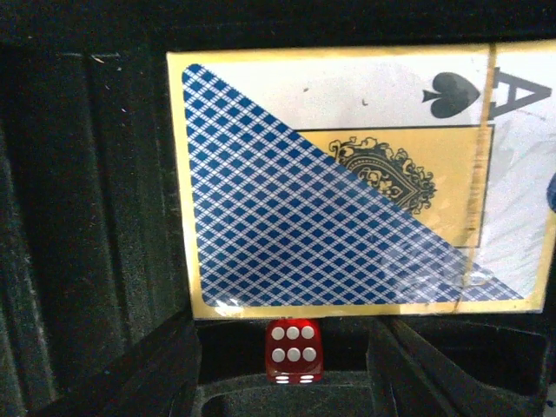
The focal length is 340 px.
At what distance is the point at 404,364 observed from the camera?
6.8cm

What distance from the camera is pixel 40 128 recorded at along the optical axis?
10.3cm

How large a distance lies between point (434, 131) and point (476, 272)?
3.7 centimetres

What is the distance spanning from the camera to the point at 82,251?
110mm

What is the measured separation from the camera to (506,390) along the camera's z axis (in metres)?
0.10

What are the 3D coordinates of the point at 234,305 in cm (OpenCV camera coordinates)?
(-1.1, 2.5, 8.8)

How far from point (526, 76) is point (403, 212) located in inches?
1.47

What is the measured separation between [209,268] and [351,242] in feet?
0.12

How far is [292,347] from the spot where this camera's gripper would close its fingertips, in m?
0.01

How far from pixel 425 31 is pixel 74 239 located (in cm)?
11.5

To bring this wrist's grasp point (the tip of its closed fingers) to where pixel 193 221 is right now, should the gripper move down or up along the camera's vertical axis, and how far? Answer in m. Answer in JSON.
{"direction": "up", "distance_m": 0.030}

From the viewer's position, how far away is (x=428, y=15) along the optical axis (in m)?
0.07

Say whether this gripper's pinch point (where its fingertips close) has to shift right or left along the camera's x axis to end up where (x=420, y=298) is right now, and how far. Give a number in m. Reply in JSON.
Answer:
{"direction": "right", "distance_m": 0.035}

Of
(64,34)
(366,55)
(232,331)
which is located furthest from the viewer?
(232,331)

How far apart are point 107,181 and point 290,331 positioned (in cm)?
7.3

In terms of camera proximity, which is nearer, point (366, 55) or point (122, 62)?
point (366, 55)

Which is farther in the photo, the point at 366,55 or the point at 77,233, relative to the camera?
the point at 77,233

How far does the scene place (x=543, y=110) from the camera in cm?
7.2

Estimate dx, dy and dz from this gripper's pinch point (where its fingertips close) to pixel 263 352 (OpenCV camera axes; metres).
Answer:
(-0.006, 0.013, 0.014)

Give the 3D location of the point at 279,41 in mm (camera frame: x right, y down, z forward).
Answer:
(0, -38, 77)

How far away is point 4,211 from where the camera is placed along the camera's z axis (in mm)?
110

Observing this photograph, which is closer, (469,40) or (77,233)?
(469,40)

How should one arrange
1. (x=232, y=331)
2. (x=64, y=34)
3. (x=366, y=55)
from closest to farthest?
(x=366, y=55) → (x=64, y=34) → (x=232, y=331)

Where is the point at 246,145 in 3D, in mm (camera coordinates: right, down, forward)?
(-7, -14, 77)

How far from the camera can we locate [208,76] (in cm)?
7.3

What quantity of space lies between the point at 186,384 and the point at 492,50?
0.10 m

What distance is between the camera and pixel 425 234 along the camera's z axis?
8.1 cm
